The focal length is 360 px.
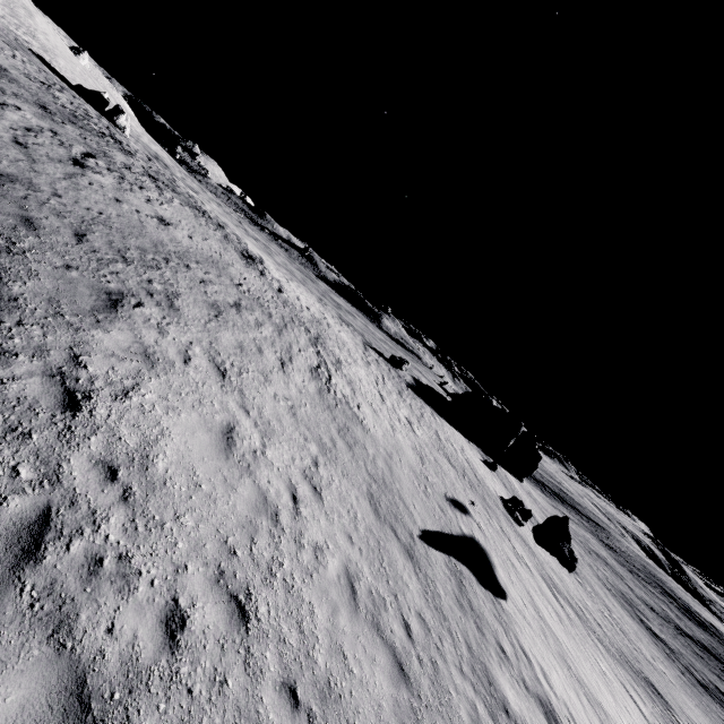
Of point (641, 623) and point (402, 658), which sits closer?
point (402, 658)

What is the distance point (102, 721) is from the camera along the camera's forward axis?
3566 mm

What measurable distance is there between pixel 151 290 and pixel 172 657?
28.3 ft

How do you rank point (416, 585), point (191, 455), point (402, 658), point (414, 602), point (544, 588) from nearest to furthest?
point (191, 455) → point (402, 658) → point (414, 602) → point (416, 585) → point (544, 588)

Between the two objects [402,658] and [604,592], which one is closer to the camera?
[402,658]

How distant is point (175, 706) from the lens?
4.07 meters

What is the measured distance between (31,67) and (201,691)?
3146 centimetres

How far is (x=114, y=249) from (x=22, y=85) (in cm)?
1249

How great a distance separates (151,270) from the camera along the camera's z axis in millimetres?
10805

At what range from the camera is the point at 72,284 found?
7.70 metres

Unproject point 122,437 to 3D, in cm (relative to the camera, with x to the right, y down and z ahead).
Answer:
(-397, 125, 601)

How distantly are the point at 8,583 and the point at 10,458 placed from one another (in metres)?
1.53

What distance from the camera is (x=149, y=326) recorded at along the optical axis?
868cm

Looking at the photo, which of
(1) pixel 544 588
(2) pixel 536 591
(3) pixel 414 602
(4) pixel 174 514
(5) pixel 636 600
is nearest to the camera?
(4) pixel 174 514

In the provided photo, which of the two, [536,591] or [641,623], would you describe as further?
[641,623]

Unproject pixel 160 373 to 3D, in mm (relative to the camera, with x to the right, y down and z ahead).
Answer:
(-4347, 256, 7793)

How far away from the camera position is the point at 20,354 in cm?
565

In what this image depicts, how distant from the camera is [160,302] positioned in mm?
9852

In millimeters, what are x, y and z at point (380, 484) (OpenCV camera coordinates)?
(689, 4530, 13359)

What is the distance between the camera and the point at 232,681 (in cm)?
467

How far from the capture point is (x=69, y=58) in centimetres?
5503

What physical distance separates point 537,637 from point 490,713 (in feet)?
27.6

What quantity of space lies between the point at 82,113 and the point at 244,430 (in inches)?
913
